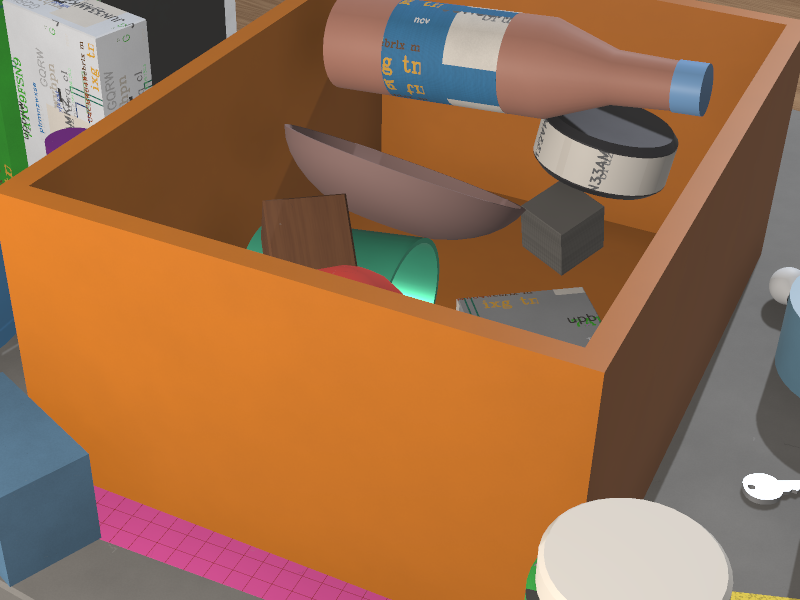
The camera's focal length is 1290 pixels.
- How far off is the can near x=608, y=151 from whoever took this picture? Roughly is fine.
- 0.76 m
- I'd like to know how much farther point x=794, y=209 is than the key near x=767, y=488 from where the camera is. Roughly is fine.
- 0.25 m
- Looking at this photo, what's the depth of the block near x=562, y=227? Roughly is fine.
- 0.76 m
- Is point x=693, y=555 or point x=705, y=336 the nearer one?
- Point x=693, y=555
